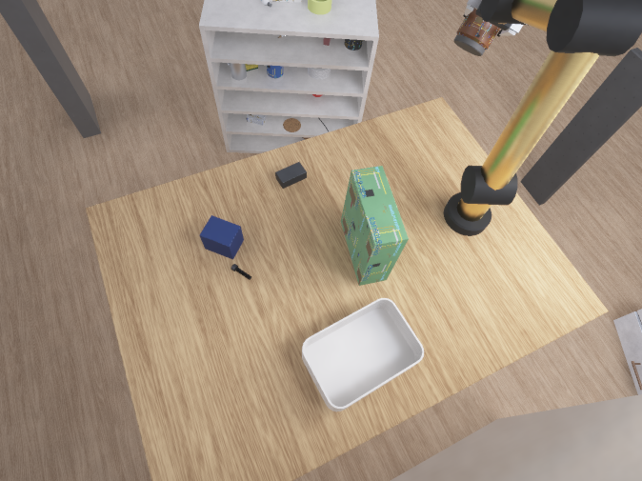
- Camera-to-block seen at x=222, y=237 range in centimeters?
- Maybe 90.9 cm.
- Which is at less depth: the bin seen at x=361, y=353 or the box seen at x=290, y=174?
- The nearer one is the bin.
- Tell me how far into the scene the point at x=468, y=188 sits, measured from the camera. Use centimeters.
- I'd estimate 92.0 cm.
